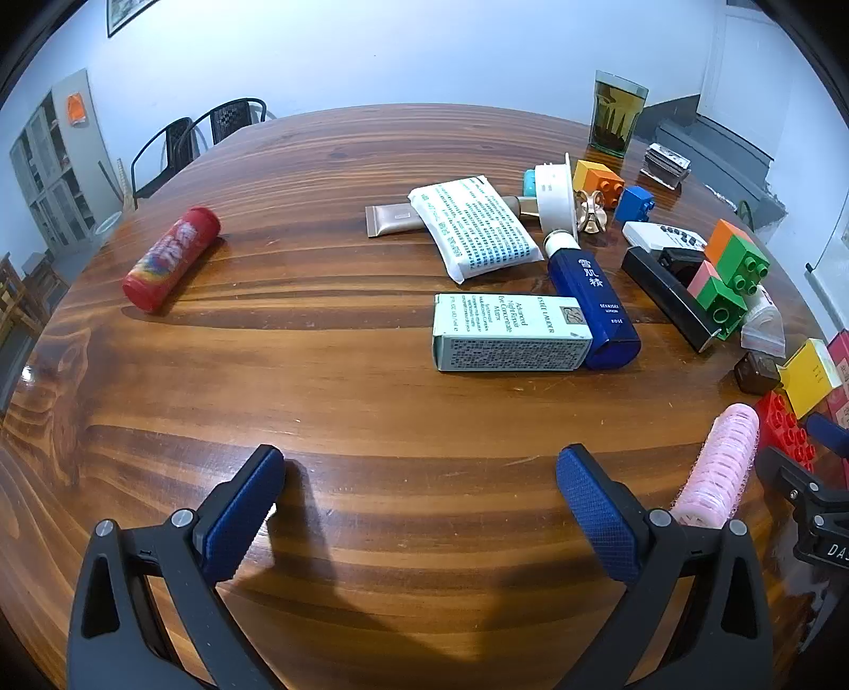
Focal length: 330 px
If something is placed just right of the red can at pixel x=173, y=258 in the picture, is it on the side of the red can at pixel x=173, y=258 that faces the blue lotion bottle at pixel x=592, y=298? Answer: Yes
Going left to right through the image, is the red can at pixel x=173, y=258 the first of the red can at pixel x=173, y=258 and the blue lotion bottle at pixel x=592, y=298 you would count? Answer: Yes
